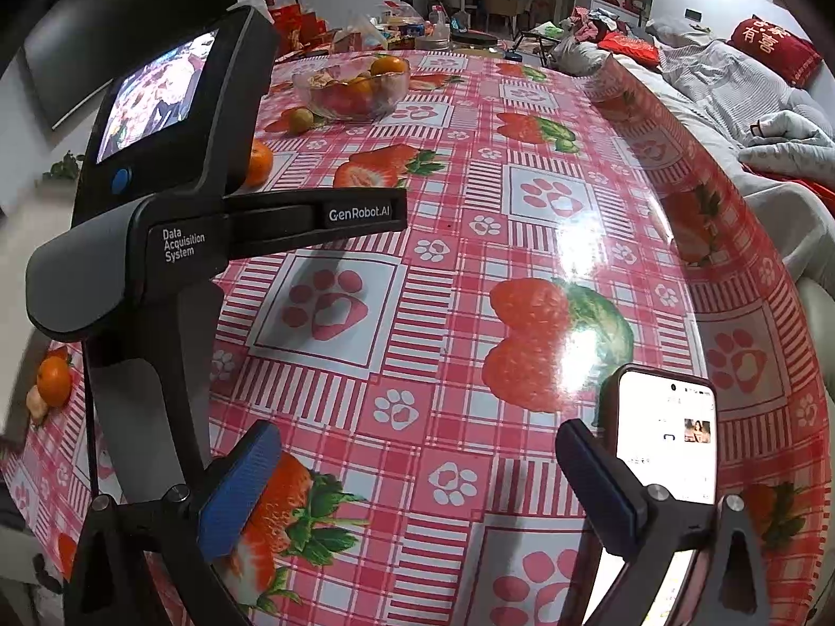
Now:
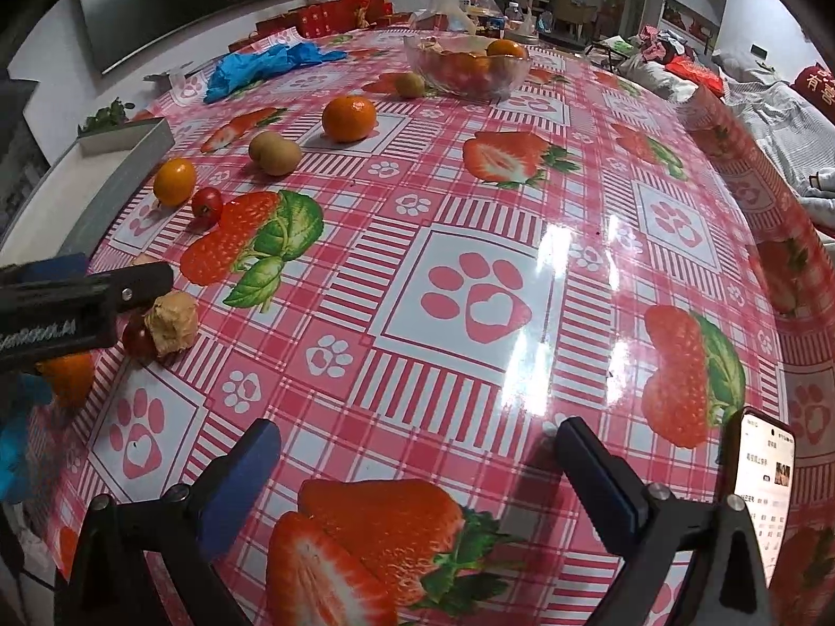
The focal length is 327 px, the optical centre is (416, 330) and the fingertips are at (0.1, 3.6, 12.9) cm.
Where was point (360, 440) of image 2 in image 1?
[239, 423]
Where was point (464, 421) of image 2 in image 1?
[307, 402]
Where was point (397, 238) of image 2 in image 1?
[269, 266]
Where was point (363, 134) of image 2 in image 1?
[254, 178]
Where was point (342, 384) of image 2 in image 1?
[228, 384]
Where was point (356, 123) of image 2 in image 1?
[250, 169]
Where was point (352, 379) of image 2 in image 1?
[234, 380]
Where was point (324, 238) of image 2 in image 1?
[220, 275]
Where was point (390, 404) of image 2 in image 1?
[258, 395]
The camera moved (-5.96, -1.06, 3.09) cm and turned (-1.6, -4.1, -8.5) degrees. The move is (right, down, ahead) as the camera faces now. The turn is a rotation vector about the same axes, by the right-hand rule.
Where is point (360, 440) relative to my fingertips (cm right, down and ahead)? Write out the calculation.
Match in image 1: (239, 423)
Lens distortion: too large to triangulate
Depth ~ 11.1 cm
Right of the camera ~ -2.0 cm
Down from the camera ~ 3.9 cm
Offset = (right, down, depth) - fingertips = (-2.0, 3.9, 11.1) - (0.1, 3.6, 12.9) = (-2.1, 0.3, -1.8) cm
Would closing now pinch that exact spot? maybe
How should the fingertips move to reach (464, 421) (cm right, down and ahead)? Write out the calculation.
Match in image 1: (307, 402)
Lens distortion: small
Without the rotation = (307, 402) rotated by (1.6, 4.1, 8.5) degrees = (324, 376)
Shift in x = 324 - 464 = -140 px
Pixels from centre = 324 - 416 = -92 px
Depth = (focal length * move right - pixels from centre * move ahead) / shift = (327 * (-5.96) - (-92) * 3.09) / (-140) = (-1948.92 - (-284.28)) / (-140) = -1664.64 / (-140) = 11.9 cm
Right of the camera = (x - centre x) * depth / focal length = (464 - 416) * 11.9 / 327 = 1.7 cm
Down from the camera = (y - centre y) * depth / focal length = (421 - 330) * 11.9 / 327 = 3.3 cm
Offset = (right, down, depth) - fingertips = (1.7, 3.3, 11.9) - (0.1, 3.6, 12.9) = (1.6, -0.3, -1.0) cm
Would closing now pinch that exact spot? yes
